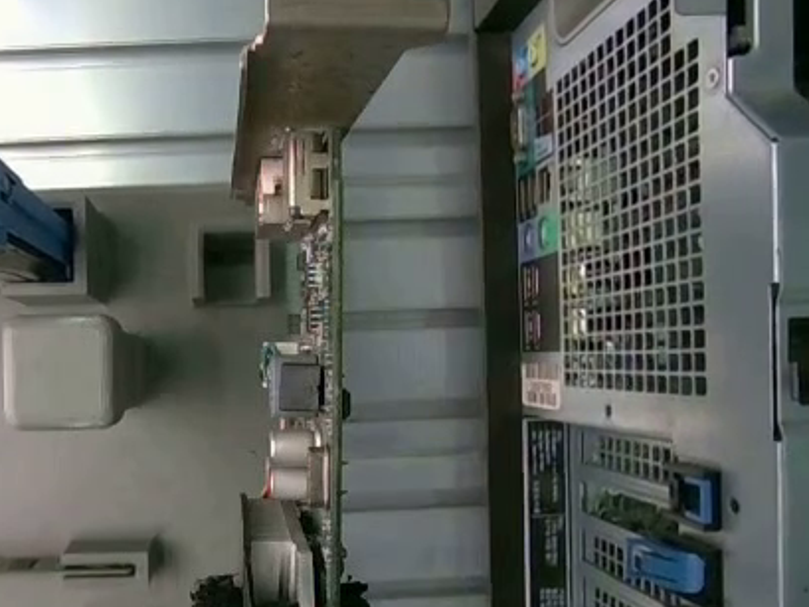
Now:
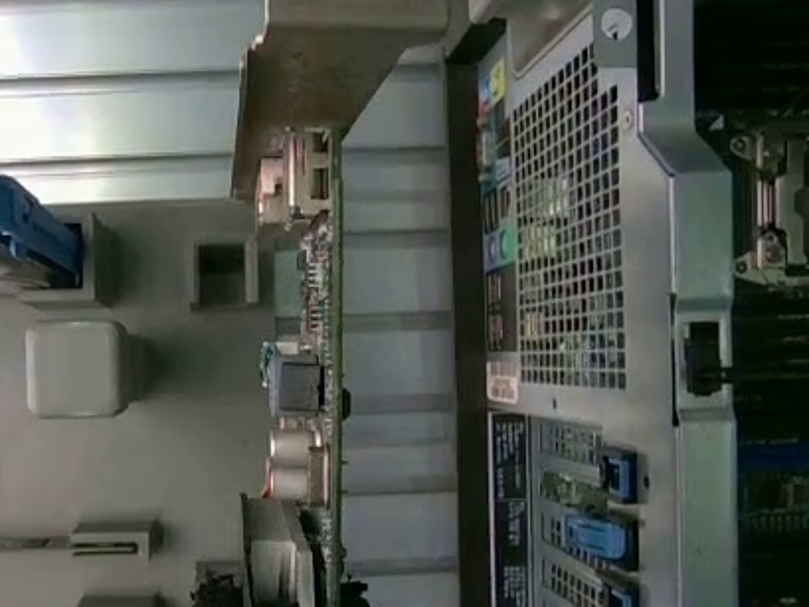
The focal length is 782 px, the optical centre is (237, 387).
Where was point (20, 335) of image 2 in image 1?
[0, 331]
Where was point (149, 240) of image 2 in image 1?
[148, 228]
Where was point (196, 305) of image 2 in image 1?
[200, 300]
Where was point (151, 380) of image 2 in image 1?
[150, 384]
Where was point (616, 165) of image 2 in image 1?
[695, 133]
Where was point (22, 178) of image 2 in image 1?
[8, 159]
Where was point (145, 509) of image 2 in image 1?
[144, 526]
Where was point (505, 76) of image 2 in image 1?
[546, 43]
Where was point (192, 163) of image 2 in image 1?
[197, 144]
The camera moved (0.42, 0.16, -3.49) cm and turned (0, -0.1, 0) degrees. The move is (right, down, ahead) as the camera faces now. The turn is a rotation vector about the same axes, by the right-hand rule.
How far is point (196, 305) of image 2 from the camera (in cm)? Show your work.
Same point in image 1: (200, 300)
Lens distortion: small
With the camera's turn undone = (200, 300) rotated by (0, 0.1, 0) degrees = (201, 300)
Disparity in x = 201 − 196 = 5 px, too small to triangulate
Estimated depth ≈ 34.3 cm
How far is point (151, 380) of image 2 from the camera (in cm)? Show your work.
Same point in image 1: (150, 384)
Lens distortion: small
With the camera's turn undone = (150, 384) rotated by (0, 0.1, 0) degrees = (151, 384)
Disparity in y = 384 − 380 = 4 px, too small to triangulate
Estimated depth ≈ 37.3 cm
